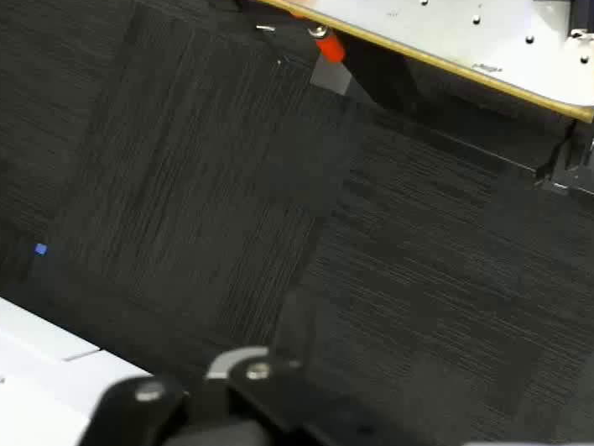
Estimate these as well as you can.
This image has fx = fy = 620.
Q: Could you estimate how far the point at [236, 56] is from the camera? Roughly is fine.
A: ~1.4 m
Q: Can you tell how far the point at [69, 186] is from the camera? Roughly is fine.
A: ~1.5 m
Q: Based on this photo, what's the distance between the point at [69, 186] and the point at [74, 312]? Roughly is fine.
A: ~0.3 m
Q: How far away does the point at [74, 312] sit from the point where this was shot? Roughly is fine.
A: ~1.5 m
Q: Is it more than 3 m from the camera to the point at [98, 171]? Write 1 for yes and 0 for no.
A: 0
Q: Find the depth of the point at [48, 139]. Roughly is fine.
A: ~1.5 m
Q: Tell me the distance from the viewpoint to the point at [221, 108]. Roughly is fine.
A: ~1.4 m
